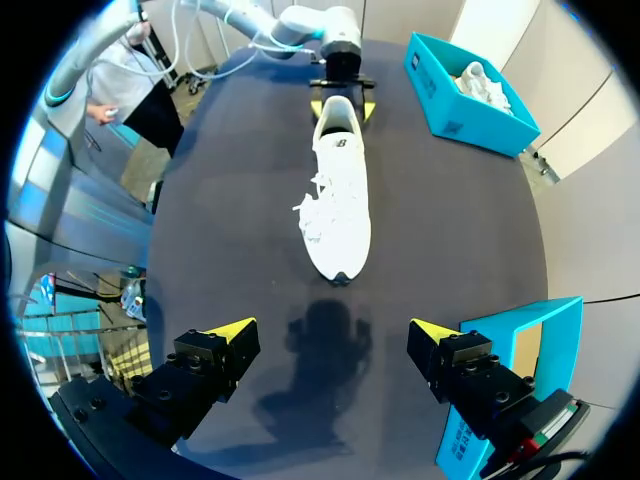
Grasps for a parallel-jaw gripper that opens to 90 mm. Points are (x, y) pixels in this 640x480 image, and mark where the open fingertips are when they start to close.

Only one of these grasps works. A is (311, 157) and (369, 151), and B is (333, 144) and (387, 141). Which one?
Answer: A

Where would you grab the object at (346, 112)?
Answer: [[311, 176], [368, 179]]

